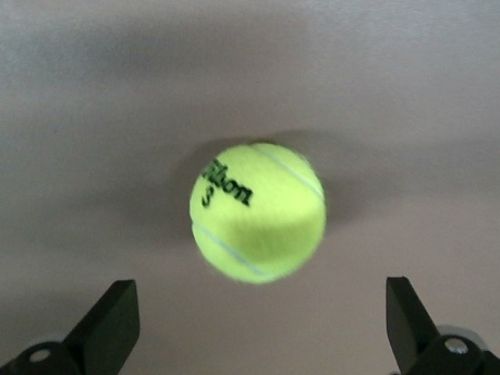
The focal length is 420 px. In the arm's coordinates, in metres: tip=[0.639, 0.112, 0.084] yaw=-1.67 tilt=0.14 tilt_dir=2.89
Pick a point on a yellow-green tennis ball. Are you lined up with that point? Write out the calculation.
Yellow-green tennis ball: at (257, 198)
Where the gripper would land: (267, 248)
Error right in the picture ≈ -0.004 m
Error up in the picture ≈ 0.022 m
Picture right, in the arm's axes = (cos(yaw), sin(yaw)) = (cos(-1.67), sin(-1.67)) = (-0.099, -0.995)
Picture up, in the arm's axes = (-sin(yaw), cos(yaw)) = (0.995, -0.099)
Move = error right × picture right + error up × picture up = -0.004 × (-0.099, -0.995) + 0.022 × (0.995, -0.099) = (0.022, 0.002) m
Target = tip + move = (0.639, 0.112) + (0.022, 0.002) = (0.661, 0.114) m
Length of the move = √(0.022² + 0.002²) = 0.022 m
Lined up (within 0.02 m)? 0.022 ≥ 0.02, so no
